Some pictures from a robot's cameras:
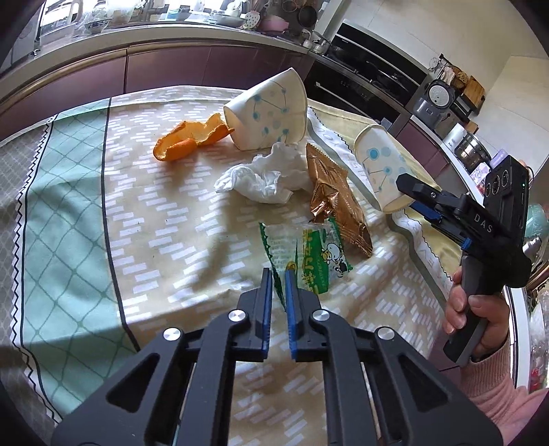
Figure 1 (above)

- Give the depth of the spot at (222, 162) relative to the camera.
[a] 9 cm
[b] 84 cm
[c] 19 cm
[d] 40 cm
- [c]
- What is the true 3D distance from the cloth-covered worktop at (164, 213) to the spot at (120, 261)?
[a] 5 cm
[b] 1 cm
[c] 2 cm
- [a]
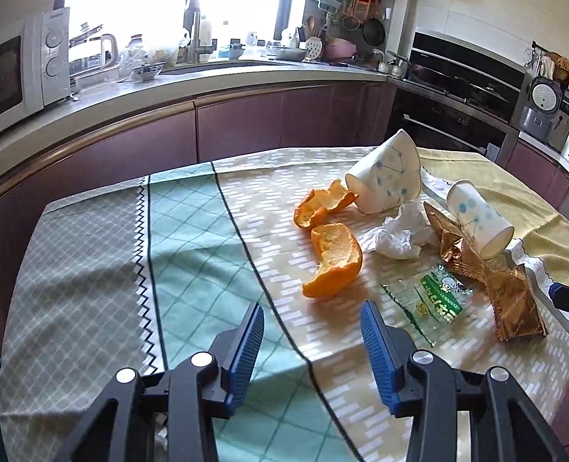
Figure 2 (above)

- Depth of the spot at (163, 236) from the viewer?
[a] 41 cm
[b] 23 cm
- [b]
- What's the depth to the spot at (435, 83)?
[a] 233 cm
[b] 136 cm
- [b]
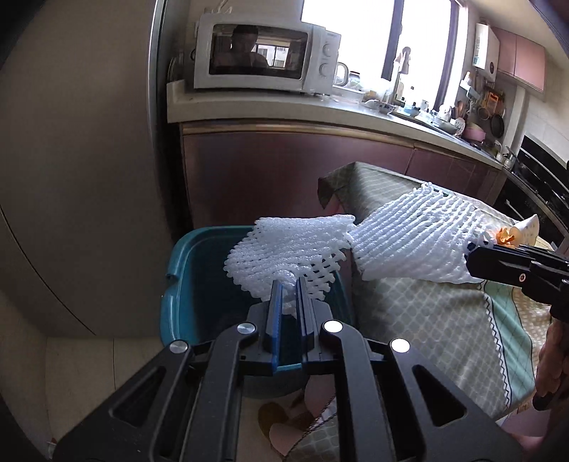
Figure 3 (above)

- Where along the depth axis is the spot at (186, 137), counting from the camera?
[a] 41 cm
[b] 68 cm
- [a]
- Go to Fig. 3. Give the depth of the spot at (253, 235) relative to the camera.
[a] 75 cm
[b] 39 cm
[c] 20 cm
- [c]
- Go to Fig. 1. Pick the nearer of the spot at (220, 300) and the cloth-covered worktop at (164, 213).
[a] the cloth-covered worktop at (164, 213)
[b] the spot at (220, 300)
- [b]
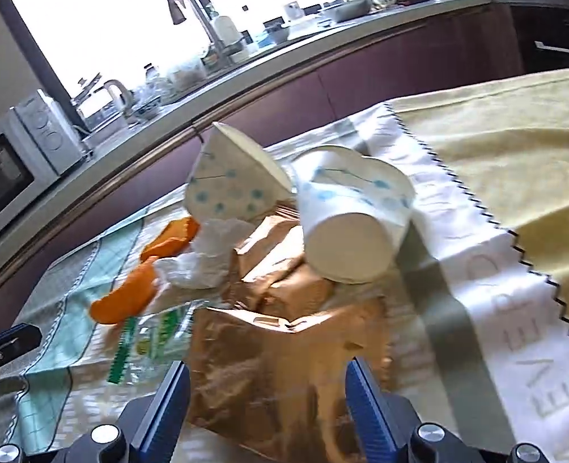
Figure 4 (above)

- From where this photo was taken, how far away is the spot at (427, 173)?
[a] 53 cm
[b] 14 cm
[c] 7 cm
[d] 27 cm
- [d]
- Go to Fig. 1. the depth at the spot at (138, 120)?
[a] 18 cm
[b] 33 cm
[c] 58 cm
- [a]
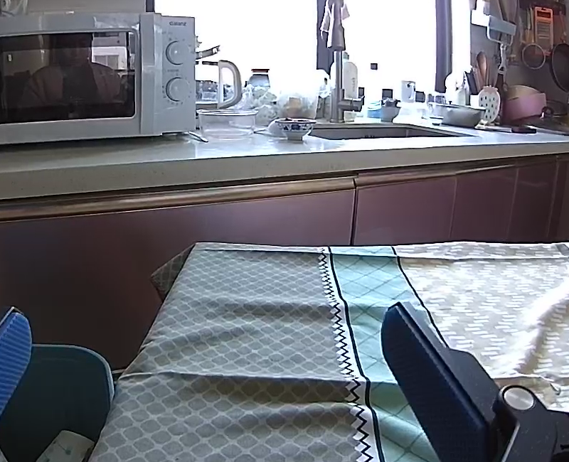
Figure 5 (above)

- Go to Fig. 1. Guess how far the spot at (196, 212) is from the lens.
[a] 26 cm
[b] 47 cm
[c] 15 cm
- [c]
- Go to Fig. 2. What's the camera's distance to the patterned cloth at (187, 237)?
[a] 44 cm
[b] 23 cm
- [b]
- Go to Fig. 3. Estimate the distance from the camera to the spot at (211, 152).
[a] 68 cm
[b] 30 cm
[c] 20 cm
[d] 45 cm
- [d]
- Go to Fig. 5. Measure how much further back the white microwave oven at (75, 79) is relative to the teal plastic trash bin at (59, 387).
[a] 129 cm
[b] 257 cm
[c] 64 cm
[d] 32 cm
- [d]
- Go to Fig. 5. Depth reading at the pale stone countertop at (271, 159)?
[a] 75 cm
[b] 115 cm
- [a]
